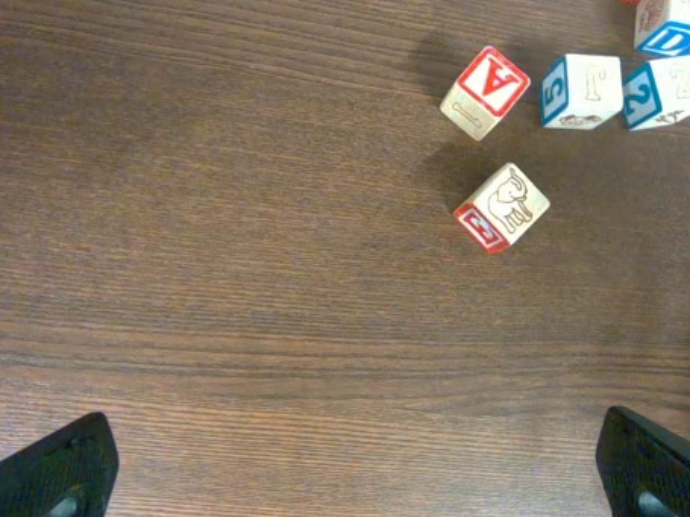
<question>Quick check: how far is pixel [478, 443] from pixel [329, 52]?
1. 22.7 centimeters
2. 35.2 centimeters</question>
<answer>1.</answer>
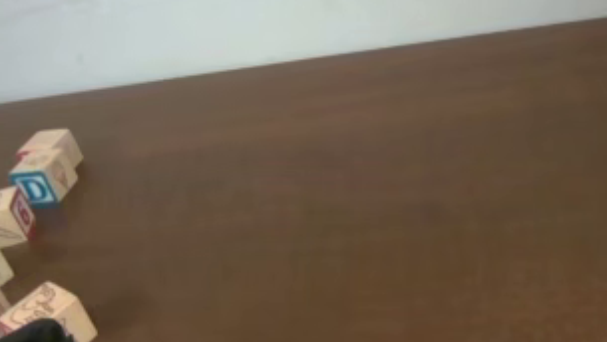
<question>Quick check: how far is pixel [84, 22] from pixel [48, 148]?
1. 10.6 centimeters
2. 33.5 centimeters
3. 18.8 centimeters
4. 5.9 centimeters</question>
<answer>3.</answer>
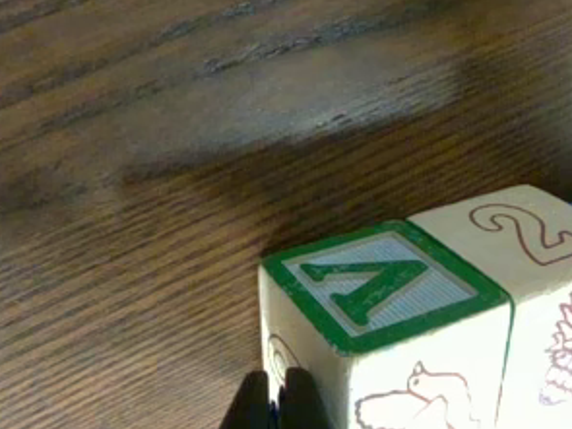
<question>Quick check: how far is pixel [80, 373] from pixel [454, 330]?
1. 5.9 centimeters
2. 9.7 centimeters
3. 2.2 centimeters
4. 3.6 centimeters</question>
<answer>1.</answer>
